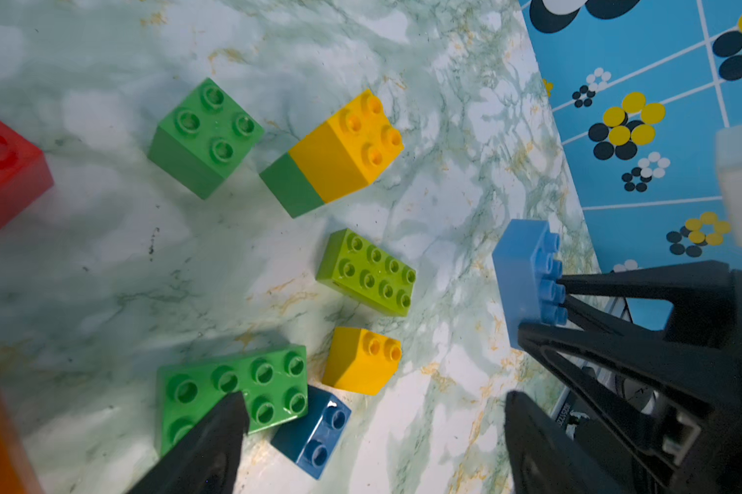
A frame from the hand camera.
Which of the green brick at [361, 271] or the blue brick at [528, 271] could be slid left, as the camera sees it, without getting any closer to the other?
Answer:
the green brick
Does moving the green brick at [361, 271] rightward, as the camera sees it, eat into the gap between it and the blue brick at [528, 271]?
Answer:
yes
